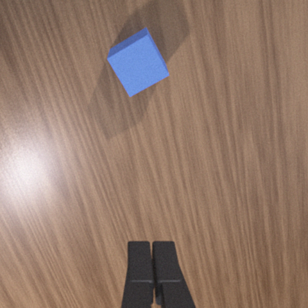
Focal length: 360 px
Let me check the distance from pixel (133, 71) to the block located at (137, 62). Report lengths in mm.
6 mm.
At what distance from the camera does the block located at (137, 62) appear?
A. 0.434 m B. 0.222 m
B
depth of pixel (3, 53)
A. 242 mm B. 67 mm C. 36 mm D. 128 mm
A
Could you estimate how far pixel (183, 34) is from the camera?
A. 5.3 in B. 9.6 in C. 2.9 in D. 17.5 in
B
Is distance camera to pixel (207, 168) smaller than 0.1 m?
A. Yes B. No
B
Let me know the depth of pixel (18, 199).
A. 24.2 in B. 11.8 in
B
